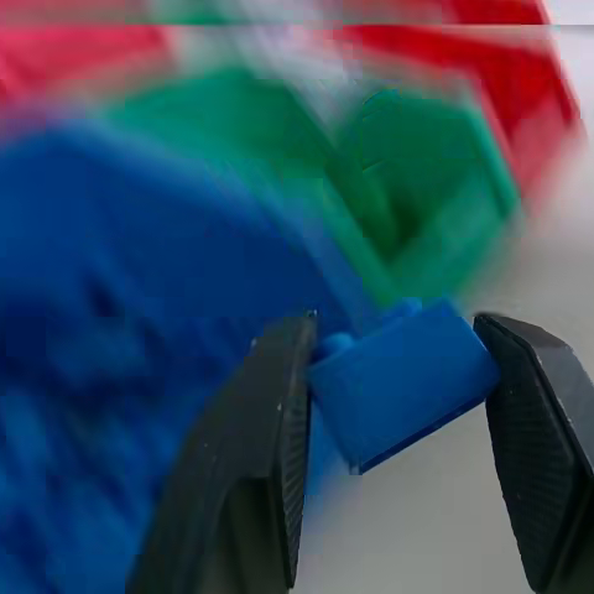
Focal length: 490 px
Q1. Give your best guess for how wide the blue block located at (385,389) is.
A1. approximately 20 mm

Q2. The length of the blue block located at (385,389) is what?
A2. approximately 31 mm

